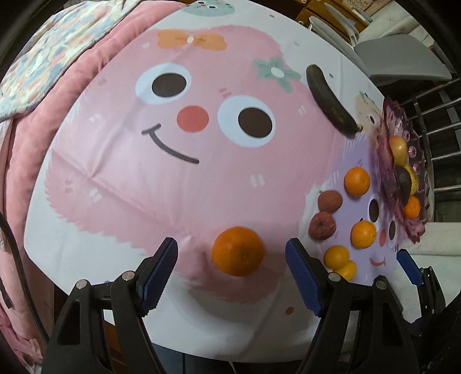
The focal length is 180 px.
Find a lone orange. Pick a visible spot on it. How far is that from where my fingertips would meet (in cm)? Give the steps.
Where the fingertips would meet: at (229, 241), depth ≈ 13.1 cm
Lone orange: at (238, 251), depth ≈ 13.8 cm
Forward = object depth − fingertip depth = 13.8 − 13.1 = 0.7 cm
Right of the fingertips ≈ 0.7 cm
Down from the fingertips ≈ 1.0 cm
Total distance = √(forward² + right² + down²) = √(0.7² + 0.7² + 1.0²) = 1.4 cm
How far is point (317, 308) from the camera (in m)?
0.060
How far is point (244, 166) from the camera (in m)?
0.181
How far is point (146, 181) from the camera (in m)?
0.158
